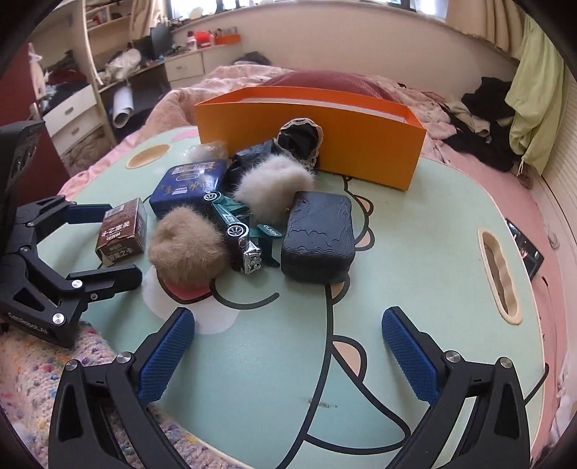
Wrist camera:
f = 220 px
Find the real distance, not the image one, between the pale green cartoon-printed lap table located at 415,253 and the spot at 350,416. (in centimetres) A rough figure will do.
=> 12 centimetres.
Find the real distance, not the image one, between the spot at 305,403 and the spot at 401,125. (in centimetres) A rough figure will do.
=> 21 centimetres.
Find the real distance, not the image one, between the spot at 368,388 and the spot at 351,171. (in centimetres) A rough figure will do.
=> 18 centimetres.
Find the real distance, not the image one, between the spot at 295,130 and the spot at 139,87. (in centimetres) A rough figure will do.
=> 194 centimetres.
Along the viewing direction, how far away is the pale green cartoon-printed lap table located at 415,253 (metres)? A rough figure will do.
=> 0.15 metres.
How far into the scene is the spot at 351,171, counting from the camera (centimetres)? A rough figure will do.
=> 20 centimetres.
